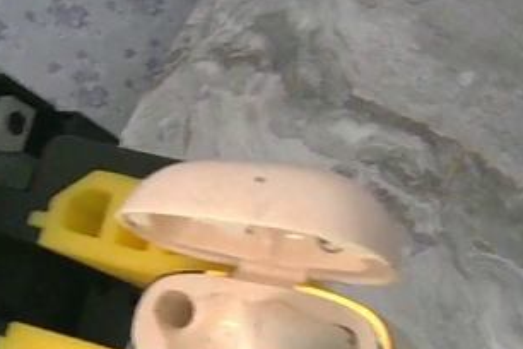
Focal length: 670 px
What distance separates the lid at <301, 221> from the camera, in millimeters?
Roughly 97 millimeters from the viewpoint.
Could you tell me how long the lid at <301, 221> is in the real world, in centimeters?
My estimate is 5 centimeters.
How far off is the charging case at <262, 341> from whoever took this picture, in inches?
The depth is 4 inches.
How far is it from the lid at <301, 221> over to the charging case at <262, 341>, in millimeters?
That's roughly 20 millimeters.
